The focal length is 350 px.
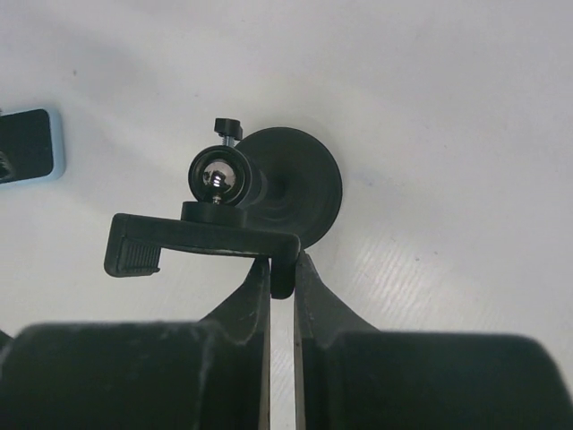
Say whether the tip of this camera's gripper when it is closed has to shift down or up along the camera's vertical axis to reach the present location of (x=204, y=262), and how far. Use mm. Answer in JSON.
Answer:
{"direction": "down", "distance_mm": 22}

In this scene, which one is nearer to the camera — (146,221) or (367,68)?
(146,221)

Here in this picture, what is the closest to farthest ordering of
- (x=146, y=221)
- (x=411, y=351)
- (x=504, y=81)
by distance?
(x=411, y=351) → (x=146, y=221) → (x=504, y=81)

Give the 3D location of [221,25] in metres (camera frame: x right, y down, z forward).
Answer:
(-0.064, -0.188, 0.335)

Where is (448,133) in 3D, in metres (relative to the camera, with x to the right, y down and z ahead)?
(0.141, -0.075, 0.303)

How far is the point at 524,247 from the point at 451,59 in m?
0.17

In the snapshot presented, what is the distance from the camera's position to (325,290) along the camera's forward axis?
10.0cm

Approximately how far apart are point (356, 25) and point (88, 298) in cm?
36.7

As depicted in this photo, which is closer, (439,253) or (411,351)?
(411,351)

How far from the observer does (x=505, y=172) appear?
11.62 inches

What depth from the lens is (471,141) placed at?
0.30 m

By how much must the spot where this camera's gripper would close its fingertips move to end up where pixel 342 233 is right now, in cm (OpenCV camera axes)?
(5.0, -0.5, 16.3)

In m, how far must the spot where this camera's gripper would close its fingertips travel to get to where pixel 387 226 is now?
0.18

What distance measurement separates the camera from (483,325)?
0.29 metres

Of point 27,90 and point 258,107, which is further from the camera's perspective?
point 27,90

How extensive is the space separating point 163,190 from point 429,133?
25.1 centimetres

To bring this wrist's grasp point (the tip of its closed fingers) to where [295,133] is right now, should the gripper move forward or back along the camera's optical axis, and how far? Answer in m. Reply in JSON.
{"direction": "forward", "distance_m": 0.159}

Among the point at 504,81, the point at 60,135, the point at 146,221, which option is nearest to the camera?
the point at 146,221

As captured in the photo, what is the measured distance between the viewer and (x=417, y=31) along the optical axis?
309 mm

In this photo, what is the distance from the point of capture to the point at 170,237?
12.9 cm

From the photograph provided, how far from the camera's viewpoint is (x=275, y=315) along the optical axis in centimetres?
31.8

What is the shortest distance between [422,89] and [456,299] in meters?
0.19

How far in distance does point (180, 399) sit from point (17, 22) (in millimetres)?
487

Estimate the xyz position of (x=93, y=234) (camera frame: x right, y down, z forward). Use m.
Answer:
(-0.193, 0.014, 0.346)

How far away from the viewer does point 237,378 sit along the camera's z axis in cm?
5.0

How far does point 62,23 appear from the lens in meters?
0.36

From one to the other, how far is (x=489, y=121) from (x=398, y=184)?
9.4 centimetres
